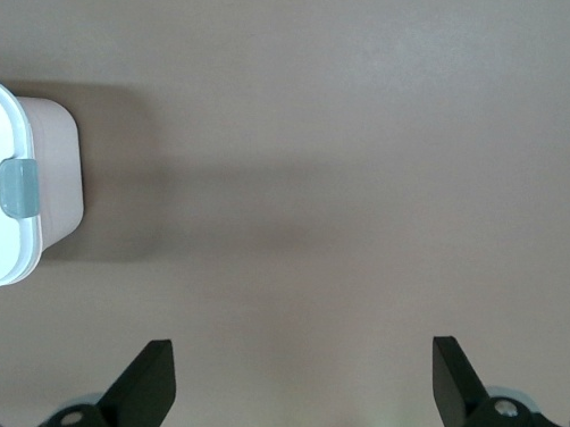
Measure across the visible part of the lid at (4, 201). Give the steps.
True span ≈ 22.3 cm
Edges: (4, 89), (4, 284)
Span in pixels = 284 - 89 = 195 px
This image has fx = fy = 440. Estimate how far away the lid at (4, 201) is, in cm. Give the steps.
Distance = focal length × true span / span in pixels = 440 × 22.3 / 195 = 50.3 cm
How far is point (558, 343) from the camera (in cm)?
65.3
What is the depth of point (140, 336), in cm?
67.9
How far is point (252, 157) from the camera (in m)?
0.617
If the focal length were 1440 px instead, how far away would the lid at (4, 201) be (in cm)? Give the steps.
Distance = focal length × true span / span in pixels = 1440 × 22.3 / 195 = 164.7 cm
